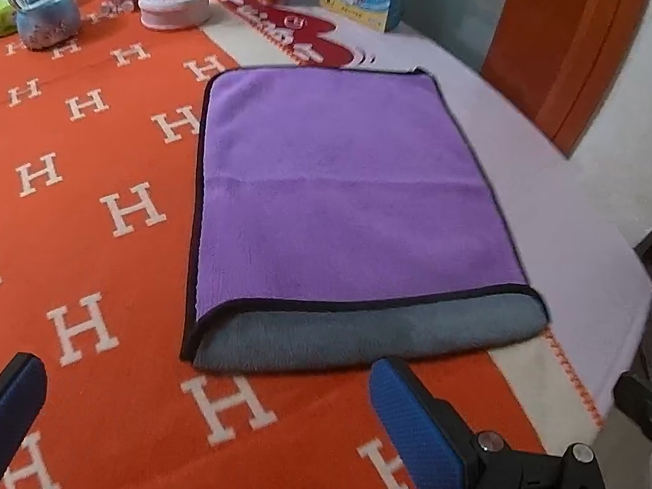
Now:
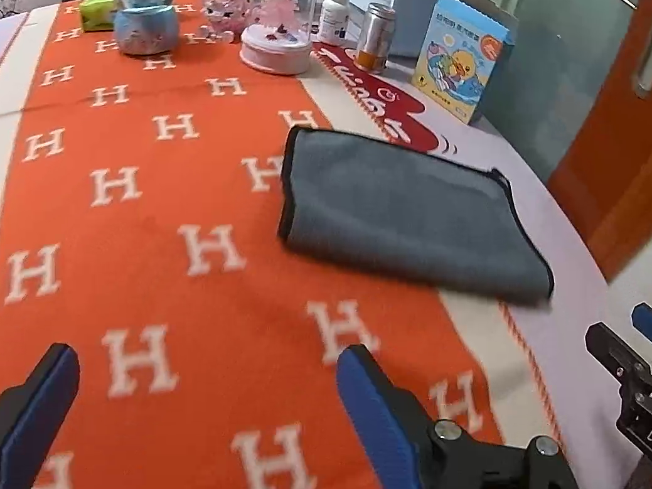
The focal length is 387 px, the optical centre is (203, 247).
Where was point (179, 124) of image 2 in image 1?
[89, 101]
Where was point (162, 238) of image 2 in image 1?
[86, 211]
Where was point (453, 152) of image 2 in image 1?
[371, 61]
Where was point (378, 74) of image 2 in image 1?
[283, 5]
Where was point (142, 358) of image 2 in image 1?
[84, 326]
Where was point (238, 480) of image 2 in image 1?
[196, 424]
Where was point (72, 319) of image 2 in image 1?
[17, 306]
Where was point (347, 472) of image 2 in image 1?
[305, 396]
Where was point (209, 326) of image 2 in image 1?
[140, 280]
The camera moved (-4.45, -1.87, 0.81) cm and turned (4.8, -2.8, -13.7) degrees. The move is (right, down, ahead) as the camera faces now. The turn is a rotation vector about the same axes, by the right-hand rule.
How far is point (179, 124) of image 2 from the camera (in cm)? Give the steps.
Same point in image 1: (89, 101)
Lens distortion: too large to triangulate
Depth by eye ≈ 42.5 cm
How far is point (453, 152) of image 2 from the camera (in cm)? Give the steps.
Same point in image 1: (371, 61)
Lens distortion: too large to triangulate
Depth by eye ≈ 42.8 cm
